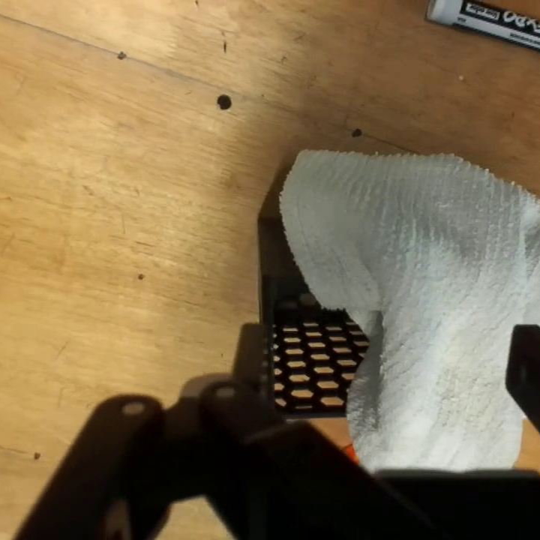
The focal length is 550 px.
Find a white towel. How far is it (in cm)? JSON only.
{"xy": [434, 252], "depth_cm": 23.5}
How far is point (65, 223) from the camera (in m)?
0.376
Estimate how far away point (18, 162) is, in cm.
36.2
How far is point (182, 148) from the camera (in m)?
0.366
